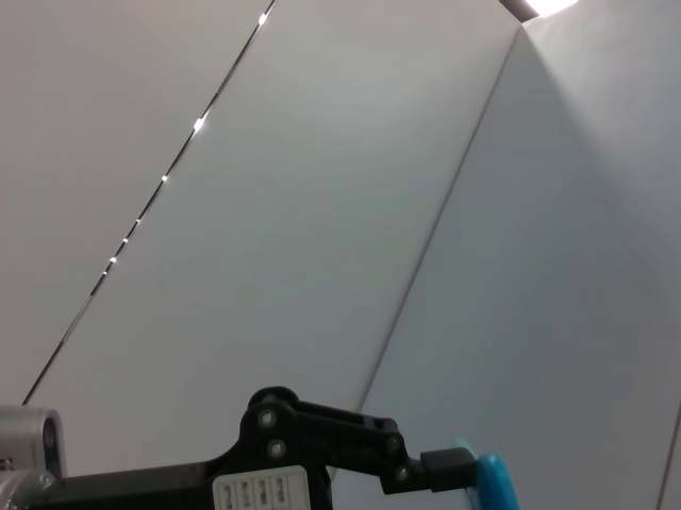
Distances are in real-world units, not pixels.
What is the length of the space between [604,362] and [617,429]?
66 millimetres

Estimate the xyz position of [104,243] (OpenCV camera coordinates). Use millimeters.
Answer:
(-268, -14, 716)

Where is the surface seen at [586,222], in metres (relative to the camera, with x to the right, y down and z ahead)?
(0.259, -0.037, 0.702)

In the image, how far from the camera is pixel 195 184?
2.541ft

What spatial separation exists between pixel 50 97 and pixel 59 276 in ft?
0.634

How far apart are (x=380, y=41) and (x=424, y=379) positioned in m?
0.475

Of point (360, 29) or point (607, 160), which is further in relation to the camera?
point (360, 29)

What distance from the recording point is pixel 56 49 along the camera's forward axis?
70.5 centimetres

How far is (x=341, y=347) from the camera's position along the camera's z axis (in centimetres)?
84.7

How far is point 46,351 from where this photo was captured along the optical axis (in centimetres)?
68.1

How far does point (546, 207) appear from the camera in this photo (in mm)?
767

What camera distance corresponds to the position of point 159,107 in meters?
0.759

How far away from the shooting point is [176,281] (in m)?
0.752

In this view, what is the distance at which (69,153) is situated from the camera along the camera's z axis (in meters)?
0.703

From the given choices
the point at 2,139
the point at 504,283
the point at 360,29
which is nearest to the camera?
the point at 2,139

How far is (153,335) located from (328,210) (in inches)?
10.83

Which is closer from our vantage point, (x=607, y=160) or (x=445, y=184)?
(x=607, y=160)
